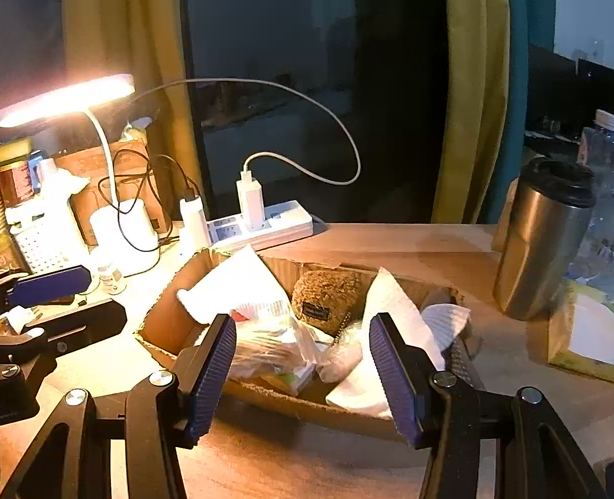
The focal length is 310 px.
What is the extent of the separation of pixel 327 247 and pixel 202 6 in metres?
0.60

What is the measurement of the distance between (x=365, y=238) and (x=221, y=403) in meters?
0.29

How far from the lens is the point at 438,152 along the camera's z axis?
35.24 inches

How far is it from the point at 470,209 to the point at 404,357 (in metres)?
0.93

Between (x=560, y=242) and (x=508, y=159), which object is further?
(x=508, y=159)

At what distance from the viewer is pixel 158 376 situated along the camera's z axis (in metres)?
0.07

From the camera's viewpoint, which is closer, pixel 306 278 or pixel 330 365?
pixel 330 365

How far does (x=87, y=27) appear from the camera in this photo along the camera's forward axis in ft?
1.03

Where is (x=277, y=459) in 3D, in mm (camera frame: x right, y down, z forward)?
(-22, 164, 199)

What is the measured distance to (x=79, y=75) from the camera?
36.5cm

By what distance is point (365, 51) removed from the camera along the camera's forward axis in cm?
68.4

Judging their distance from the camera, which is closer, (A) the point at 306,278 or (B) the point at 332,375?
(B) the point at 332,375

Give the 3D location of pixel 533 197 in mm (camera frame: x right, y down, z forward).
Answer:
(205, -45, 220)

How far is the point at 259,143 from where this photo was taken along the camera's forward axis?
69.8cm

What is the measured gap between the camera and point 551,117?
97.6 centimetres

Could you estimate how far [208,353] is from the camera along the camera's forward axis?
0.301 ft

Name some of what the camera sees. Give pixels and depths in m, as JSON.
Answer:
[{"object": "cardboard box", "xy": [167, 326], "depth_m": 0.267}, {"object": "brown plush", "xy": [327, 296], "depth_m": 0.256}, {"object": "tabletop", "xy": [307, 486], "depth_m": 0.179}]

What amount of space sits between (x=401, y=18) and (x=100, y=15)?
74.2 centimetres
